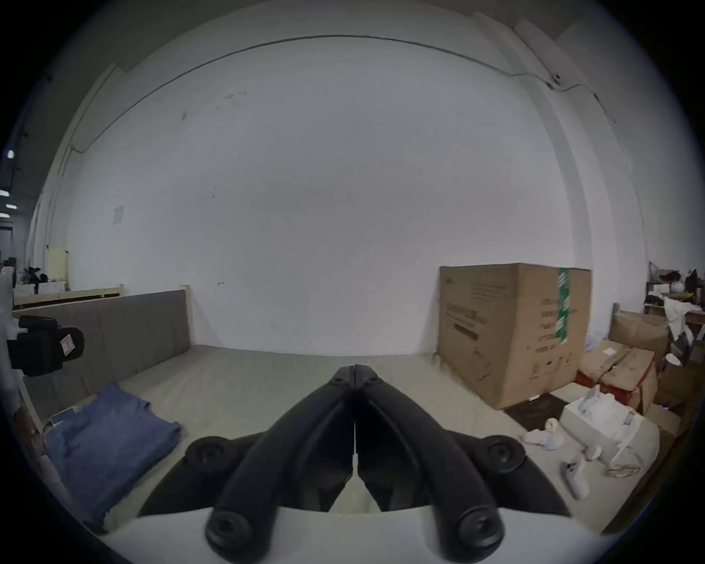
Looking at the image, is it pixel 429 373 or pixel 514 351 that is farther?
pixel 429 373

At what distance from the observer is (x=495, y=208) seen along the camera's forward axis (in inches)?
41.16

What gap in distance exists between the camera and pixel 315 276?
1.080 m

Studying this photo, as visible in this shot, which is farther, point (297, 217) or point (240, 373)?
point (297, 217)

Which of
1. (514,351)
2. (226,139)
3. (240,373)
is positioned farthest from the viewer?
(226,139)

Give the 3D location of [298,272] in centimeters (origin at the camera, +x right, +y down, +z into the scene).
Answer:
(-28.4, -5.2, 107.8)

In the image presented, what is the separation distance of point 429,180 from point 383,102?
2.102 ft

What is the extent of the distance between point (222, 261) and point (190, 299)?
357 millimetres

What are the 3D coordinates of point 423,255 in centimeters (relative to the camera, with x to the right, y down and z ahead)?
(38.1, -14.4, 107.9)

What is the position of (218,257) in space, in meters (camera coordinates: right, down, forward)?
(-0.792, -0.145, 1.068)

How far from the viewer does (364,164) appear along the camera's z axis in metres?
1.051

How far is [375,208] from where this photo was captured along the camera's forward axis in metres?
1.065

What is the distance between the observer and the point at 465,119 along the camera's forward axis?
3.337 feet

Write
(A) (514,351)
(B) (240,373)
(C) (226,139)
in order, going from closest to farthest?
(A) (514,351), (B) (240,373), (C) (226,139)

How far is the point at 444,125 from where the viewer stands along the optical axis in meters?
1.028

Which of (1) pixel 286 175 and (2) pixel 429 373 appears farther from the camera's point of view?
(1) pixel 286 175

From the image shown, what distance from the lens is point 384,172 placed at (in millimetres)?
1053

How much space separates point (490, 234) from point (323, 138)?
1147 mm

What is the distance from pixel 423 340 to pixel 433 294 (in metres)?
0.265

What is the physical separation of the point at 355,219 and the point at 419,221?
350mm

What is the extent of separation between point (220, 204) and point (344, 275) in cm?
88.2

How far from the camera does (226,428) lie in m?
0.431

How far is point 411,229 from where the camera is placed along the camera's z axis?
3.513ft
